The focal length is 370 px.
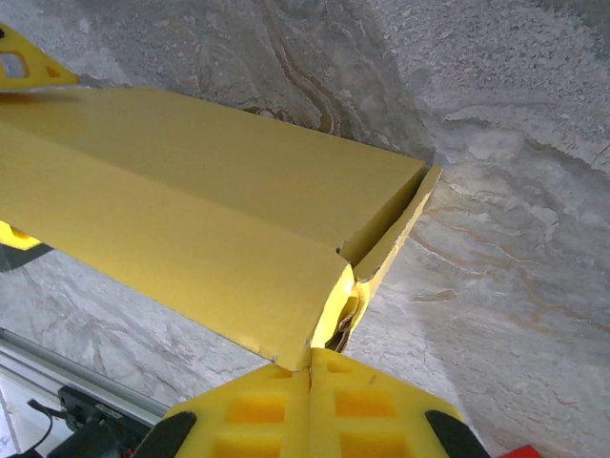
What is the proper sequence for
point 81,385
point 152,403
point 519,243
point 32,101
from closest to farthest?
point 32,101 < point 519,243 < point 152,403 < point 81,385

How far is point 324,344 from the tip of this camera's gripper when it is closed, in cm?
0.7

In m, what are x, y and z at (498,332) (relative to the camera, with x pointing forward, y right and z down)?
(0.212, 0.110, 0.059)

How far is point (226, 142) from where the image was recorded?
0.540 ft

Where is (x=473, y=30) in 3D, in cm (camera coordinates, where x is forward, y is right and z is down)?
(17.5, 7.9, -9.5)

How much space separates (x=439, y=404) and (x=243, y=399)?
0.119 feet

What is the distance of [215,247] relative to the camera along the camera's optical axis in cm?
9.9

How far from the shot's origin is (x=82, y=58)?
0.30 meters

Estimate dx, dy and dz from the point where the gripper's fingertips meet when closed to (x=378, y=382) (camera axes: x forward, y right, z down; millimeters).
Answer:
(-20, 13, -5)

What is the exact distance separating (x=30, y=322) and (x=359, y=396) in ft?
1.87

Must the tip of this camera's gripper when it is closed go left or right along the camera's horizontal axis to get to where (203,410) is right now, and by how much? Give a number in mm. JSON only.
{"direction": "left", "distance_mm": 19}

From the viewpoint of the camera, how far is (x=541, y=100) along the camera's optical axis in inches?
6.74

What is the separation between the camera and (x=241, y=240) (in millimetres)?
99

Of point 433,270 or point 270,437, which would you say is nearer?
point 270,437

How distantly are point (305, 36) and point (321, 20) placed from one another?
1.3cm

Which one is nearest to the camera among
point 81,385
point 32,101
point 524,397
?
point 32,101

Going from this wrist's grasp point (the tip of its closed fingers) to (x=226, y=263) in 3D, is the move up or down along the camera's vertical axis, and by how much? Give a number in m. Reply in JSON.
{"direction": "up", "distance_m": 0.027}

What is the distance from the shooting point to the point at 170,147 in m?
0.14

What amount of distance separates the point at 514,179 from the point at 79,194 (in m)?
0.19

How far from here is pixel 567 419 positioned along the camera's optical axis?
0.21 metres

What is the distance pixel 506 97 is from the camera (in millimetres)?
177

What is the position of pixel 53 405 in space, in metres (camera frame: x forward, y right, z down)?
(0.538, -0.368, 0.256)

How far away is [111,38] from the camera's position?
27.8cm

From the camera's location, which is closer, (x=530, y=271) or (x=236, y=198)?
(x=236, y=198)

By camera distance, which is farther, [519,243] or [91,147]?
[519,243]

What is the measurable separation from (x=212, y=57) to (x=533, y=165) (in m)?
0.20

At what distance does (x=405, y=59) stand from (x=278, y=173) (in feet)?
0.34
